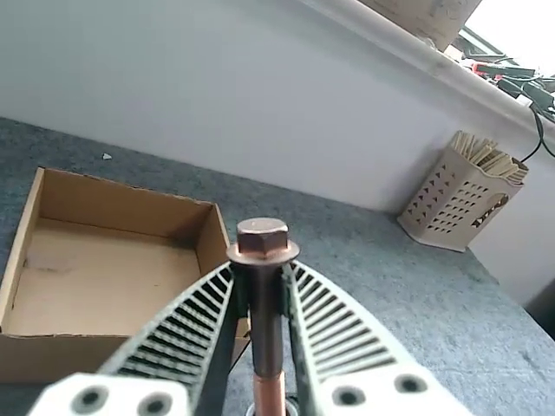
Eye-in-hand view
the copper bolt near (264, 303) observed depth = 12.1 centimetres
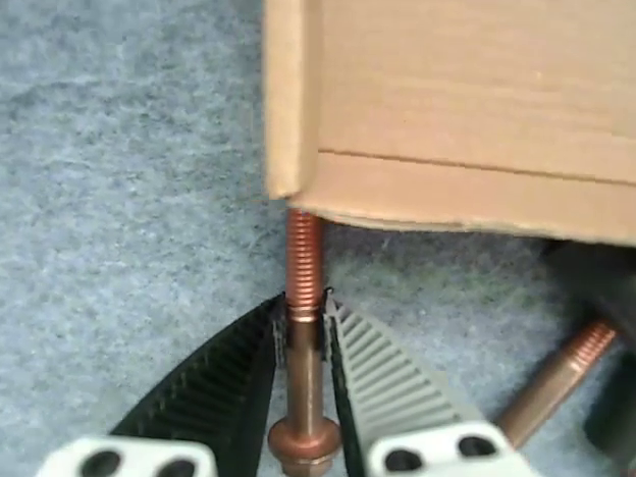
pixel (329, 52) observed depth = 10.6 centimetres
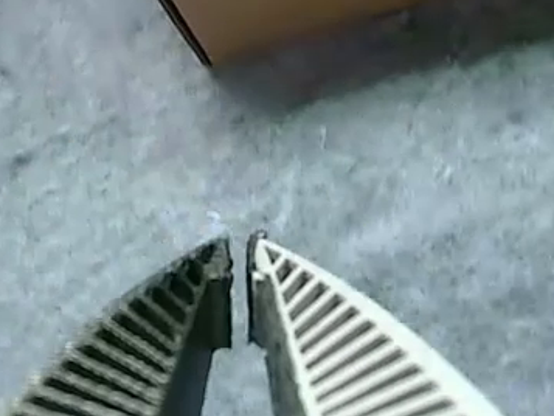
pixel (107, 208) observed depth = 20.2 centimetres
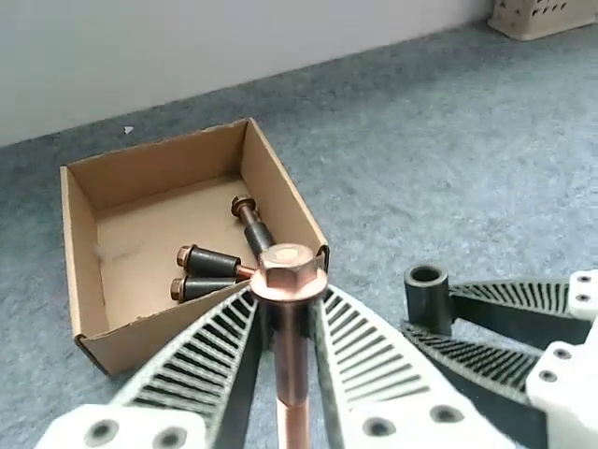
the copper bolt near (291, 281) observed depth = 11.5 centimetres
